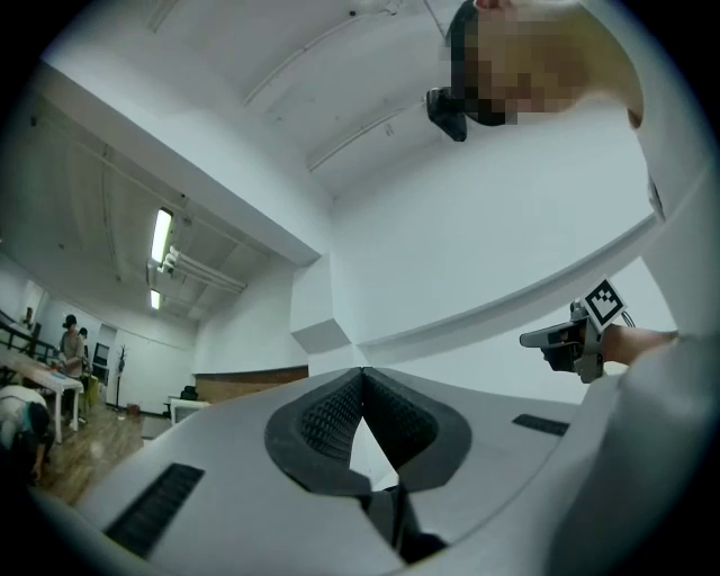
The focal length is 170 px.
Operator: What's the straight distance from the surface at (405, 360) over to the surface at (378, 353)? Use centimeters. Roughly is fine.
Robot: 19 cm
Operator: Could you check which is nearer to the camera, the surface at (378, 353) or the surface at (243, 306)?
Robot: The surface at (378, 353)
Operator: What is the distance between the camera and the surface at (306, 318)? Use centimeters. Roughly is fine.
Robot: 111 cm
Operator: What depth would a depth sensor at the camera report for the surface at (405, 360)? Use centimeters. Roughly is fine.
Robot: 99 cm
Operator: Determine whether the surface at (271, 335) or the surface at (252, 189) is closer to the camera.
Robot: The surface at (252, 189)
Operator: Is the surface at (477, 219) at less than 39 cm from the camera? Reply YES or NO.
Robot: NO
